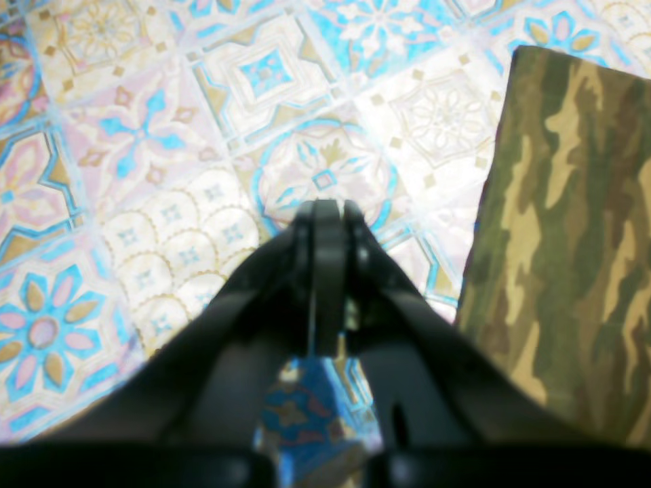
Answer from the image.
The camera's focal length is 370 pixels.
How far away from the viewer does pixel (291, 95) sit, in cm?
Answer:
24.7 centimeters.
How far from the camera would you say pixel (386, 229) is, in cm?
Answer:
22.0 centimeters.
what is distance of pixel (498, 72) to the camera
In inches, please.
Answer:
9.7 inches.
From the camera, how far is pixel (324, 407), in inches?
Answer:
7.7 inches.
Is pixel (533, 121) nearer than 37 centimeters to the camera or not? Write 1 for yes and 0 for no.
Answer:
1
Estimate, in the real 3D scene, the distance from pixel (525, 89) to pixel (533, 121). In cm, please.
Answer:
2.4 centimeters.
